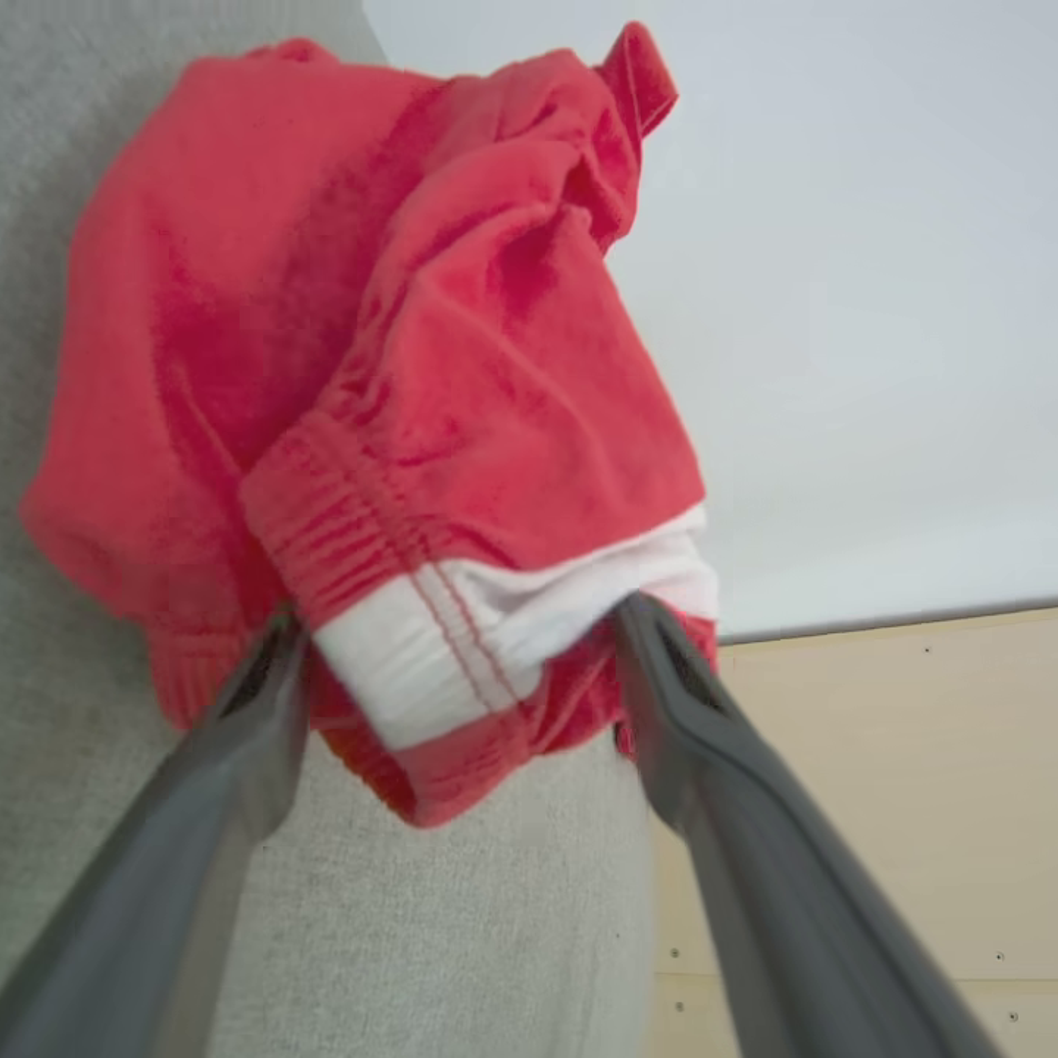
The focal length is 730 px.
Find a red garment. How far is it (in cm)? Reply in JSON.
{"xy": [369, 438], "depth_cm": 9.4}
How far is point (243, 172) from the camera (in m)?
0.12
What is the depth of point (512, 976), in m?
0.26
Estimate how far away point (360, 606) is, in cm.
9.1
